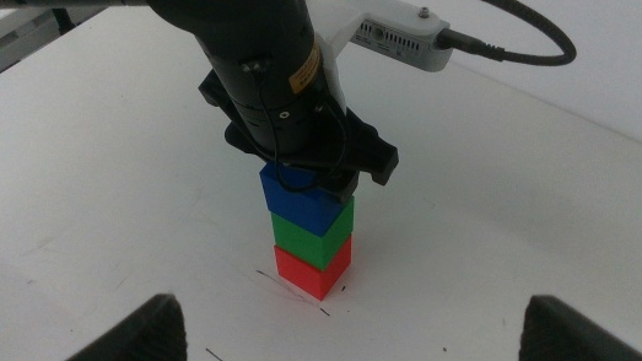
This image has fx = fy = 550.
Question: what's the real distance the spot at <139, 265> to the spot at <205, 27>
Answer: approx 37.2cm

Question: the depth at the spot at <265, 268>?
Answer: The spot at <265, 268> sits about 53.1cm away.

Question: Is it the spot at <205, 27> or the spot at <139, 265> that's closer to the camera?
Answer: The spot at <205, 27> is closer.

Question: Which one is more distant from the lens: the spot at <265, 7> or the spot at <134, 53>?
Answer: The more distant is the spot at <134, 53>.

Question: Tell me the distance between the spot at <206, 238> and the spot at <265, 268>.
Answer: I get 6.9cm.

Question: what's the real distance the spot at <134, 53> to the spot at <265, 7>
Answer: The distance is about 57.8cm.

